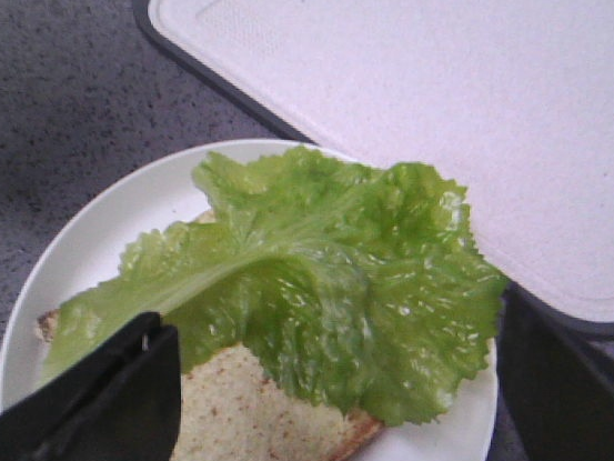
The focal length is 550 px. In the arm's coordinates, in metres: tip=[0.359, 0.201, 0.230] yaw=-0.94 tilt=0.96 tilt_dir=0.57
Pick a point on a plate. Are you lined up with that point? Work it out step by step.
Plate: pixel (159, 194)
Spot straight below the gripper: (321, 436)
Offset right in the picture: about -0.073 m
Offset up in the picture: about 0.104 m
Picture right, in the arm's axes = (cos(yaw), sin(yaw)) = (cos(-0.94), sin(-0.94)) = (0.590, -0.808)
Picture up, in the arm's axes = (-sin(yaw), cos(yaw)) = (0.808, 0.590)
Move = offset right * picture right + offset up * picture up = -0.073 * (0.590, -0.808) + 0.104 * (0.808, 0.590) = (0.041, 0.120) m
Target = tip + move = (0.359, 0.201) + (0.041, 0.120) = (0.400, 0.321) m
Length of the move = sqrt(0.041^2 + 0.120^2) = 0.127 m
Lined up (within 0.02 m)? 0.127 >= 0.02, so no
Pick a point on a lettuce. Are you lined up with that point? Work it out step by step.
Lettuce: pixel (346, 272)
Spot straight below the gripper: (321, 436)
Offset right in the picture: about 0.008 m
Offset up in the picture: about 0.048 m
Picture right, in the arm's axes = (cos(yaw), sin(yaw)) = (cos(-0.94), sin(-0.94)) = (0.590, -0.808)
Picture up, in the arm's axes = (-sin(yaw), cos(yaw)) = (0.808, 0.590)
Move = offset right * picture right + offset up * picture up = 0.008 * (0.590, -0.808) + 0.048 * (0.808, 0.590) = (0.044, 0.022) m
Target = tip + move = (0.359, 0.201) + (0.044, 0.022) = (0.403, 0.223) m
Length of the move = sqrt(0.044^2 + 0.022^2) = 0.049 m
Lined up (within 0.02 m)? 0.049 >= 0.02, so no
